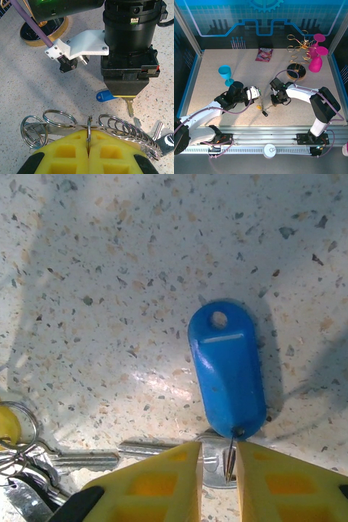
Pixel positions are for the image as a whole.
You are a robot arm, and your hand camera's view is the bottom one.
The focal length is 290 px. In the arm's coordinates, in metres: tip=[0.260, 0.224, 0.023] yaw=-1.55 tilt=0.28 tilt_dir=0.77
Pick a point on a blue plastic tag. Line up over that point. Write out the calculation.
Blue plastic tag: at (228, 368)
Going straight down, the gripper lands at: (224, 439)
Error right in the image ~ 0.002 m
Error up in the image ~ 0.028 m
Image right, in the arm's axes = (cos(yaw), sin(yaw)) = (cos(-1.55), sin(-1.55)) = (0.021, -1.000)
Image up, in the arm's axes = (-sin(yaw), cos(yaw)) = (1.000, 0.021)
Move = error right * image right + error up * image up = 0.002 * (0.021, -1.000) + 0.028 * (1.000, 0.021) = (0.028, -0.001) m
Target = tip + move = (0.260, 0.224) + (0.028, -0.001) = (0.288, 0.223) m
Length of the move = sqrt(0.028**2 + (-0.001)**2) = 0.028 m
Already lined up (within 0.02 m)? 0.028 >= 0.02, so no
